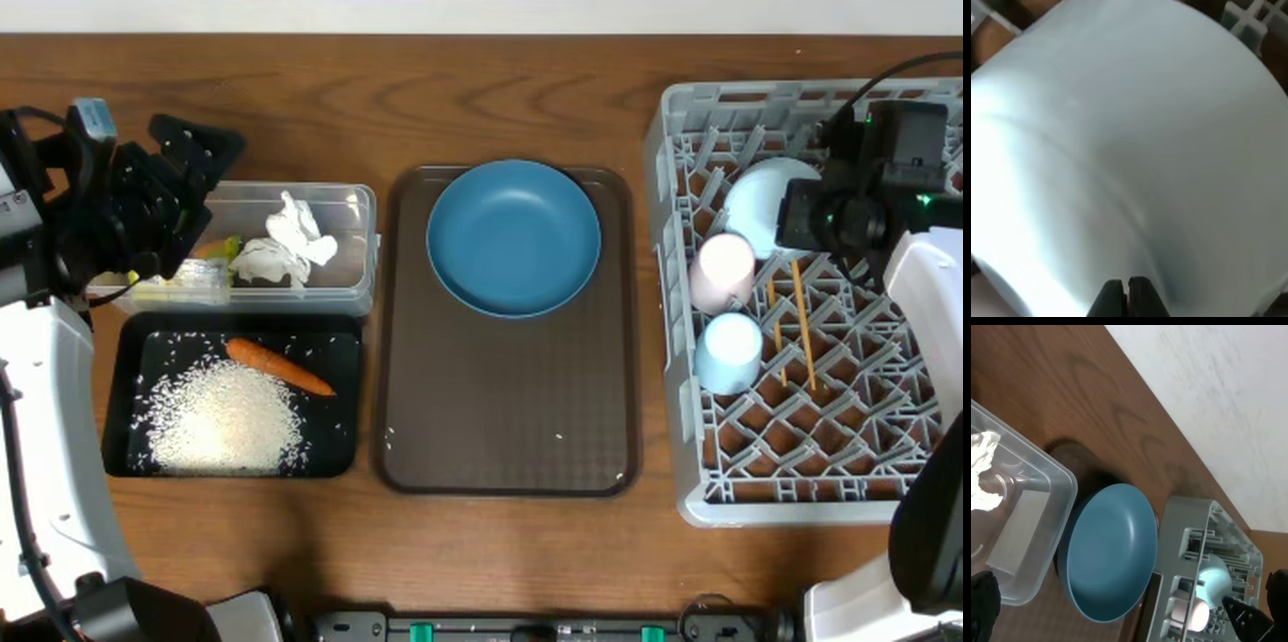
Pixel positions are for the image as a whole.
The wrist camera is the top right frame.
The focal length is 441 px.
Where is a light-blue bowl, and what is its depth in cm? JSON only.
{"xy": [1122, 170], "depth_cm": 10.0}
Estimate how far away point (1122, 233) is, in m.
0.102
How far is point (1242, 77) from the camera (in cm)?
10.8
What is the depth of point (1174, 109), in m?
0.104
